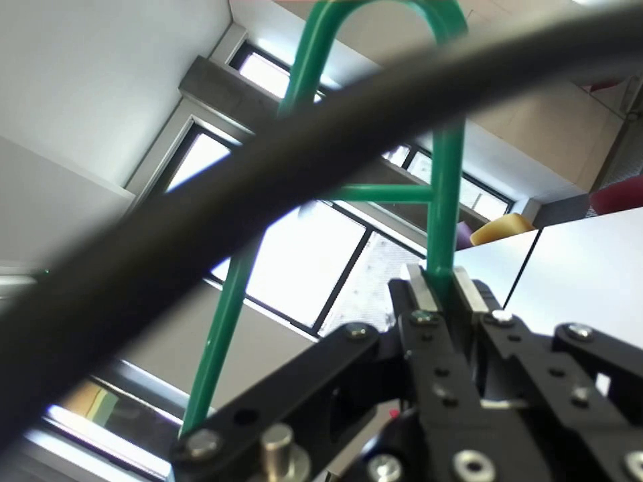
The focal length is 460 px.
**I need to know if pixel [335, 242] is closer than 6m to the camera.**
Yes.

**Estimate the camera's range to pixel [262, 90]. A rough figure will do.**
3.4m.

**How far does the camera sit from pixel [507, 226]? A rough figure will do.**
2.1m.

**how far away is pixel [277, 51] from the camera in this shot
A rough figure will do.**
3.7m.

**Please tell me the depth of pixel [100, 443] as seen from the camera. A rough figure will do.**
3.5m.

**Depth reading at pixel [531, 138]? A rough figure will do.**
3.1m.

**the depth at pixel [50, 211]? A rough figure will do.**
1.8m.

